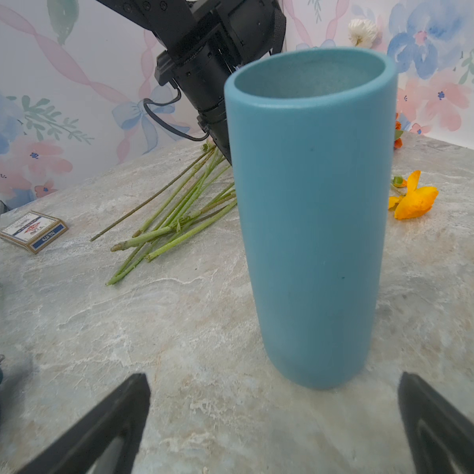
Does the blue vase seen at (311, 102) lie left or right of the jaws? Use a full sentence.
=> The side of the gripper that the blue vase seen at (311, 102) is on is the right.
Project the fingertip-to-blue vase seen at (311, 102) vector onto the approach axis: how long is it? A rough figure will do. Use a full sentence.
=> The forward distance from the fingertips along the approach axis to the blue vase seen at (311, 102) is 3 cm.
In the wrist camera image, does the gripper need to move up or down to point straight at the blue vase seen at (311, 102)? Use a full sentence.
=> To point straight at the blue vase seen at (311, 102), the robot's hand shifts in its camera picture up.
